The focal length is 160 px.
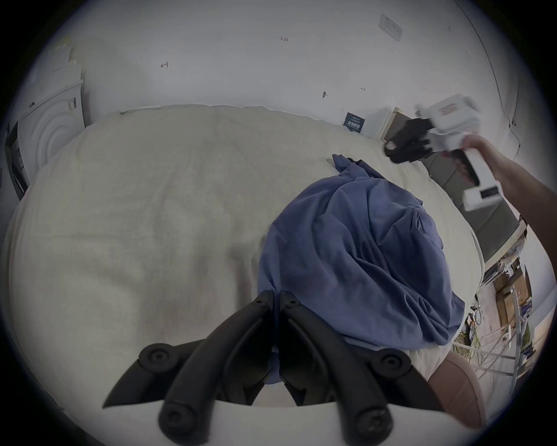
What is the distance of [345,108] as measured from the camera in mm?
903

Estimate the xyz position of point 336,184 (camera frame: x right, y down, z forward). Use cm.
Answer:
(10.1, -6.8, 27.4)

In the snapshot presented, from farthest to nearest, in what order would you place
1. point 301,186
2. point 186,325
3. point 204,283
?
point 301,186, point 204,283, point 186,325

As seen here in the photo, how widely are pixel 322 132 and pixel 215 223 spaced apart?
0.614 meters

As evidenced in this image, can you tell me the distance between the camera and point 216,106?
2.083ft

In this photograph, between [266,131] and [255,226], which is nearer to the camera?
[255,226]

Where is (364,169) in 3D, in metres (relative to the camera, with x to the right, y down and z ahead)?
(0.203, -0.129, 0.344)

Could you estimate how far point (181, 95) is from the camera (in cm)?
63.6

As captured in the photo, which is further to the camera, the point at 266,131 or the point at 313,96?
the point at 313,96

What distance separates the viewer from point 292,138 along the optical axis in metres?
0.444

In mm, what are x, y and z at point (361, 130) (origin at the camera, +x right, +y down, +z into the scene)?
(645, -725, 1045)

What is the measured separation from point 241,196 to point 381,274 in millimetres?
214

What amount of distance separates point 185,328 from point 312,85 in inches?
46.54

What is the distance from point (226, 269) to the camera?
0.157m

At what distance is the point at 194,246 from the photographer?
6.44 inches

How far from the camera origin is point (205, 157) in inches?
10.95

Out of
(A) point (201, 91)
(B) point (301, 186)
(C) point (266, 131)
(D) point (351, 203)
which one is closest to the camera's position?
(D) point (351, 203)

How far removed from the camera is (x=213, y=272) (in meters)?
0.152

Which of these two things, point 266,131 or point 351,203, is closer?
point 351,203

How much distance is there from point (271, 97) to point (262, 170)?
821 mm

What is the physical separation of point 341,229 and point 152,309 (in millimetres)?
225

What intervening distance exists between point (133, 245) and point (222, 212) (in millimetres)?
120

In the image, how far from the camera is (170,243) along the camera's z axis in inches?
6.18
